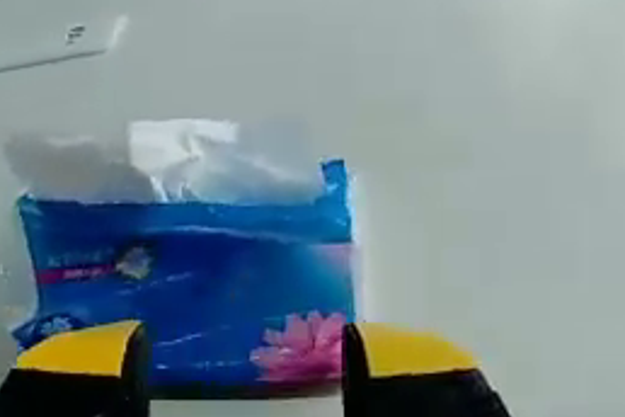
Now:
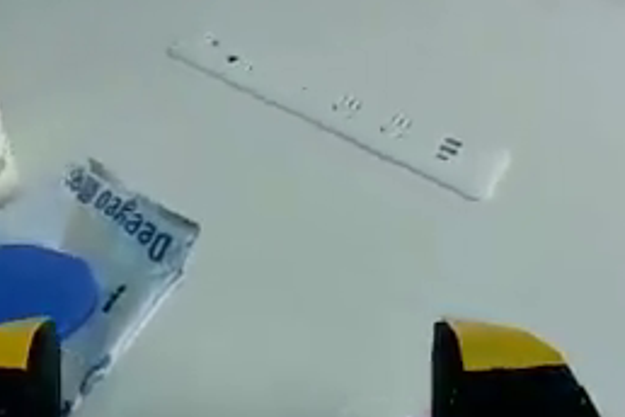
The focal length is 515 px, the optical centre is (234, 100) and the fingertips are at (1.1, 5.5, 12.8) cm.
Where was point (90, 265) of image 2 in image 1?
out of view
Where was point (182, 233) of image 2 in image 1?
out of view
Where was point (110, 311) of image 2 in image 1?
out of view
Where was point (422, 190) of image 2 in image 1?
[61, 67]
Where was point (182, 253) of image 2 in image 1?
out of view
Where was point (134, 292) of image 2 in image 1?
out of view
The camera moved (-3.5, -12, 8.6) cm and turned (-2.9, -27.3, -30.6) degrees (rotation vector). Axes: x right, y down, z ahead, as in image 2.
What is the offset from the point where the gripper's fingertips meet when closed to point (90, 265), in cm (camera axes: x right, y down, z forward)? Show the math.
In image 1: out of view, so can't triangulate
Depth by eye ≈ 26.9 cm
Right of the camera ≈ -8.0 cm
Down from the camera ≈ 9.2 cm
Offset = (right, down, depth) − fingertips = (-8.0, 9.2, 26.9) − (1.1, 5.5, 12.8) = (-9.1, 3.7, 14.1) cm
Between the fingers? no
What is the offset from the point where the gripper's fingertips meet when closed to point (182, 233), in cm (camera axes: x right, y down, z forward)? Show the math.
In image 1: out of view, so can't triangulate
Depth by eye ≈ 27.0 cm
Right of the camera = (x − centre x) × depth ÷ focal length = (182 − 234) × 27.0 ÷ 515 = -2.7 cm
Down from the camera = (y − centre y) × depth ÷ focal length = (233 − 100) × 27.0 ÷ 515 = 7.0 cm
Offset = (right, down, depth) − fingertips = (-2.7, 7.0, 27.0) − (1.1, 5.5, 12.8) = (-3.8, 1.5, 14.2) cm
Between the fingers? no
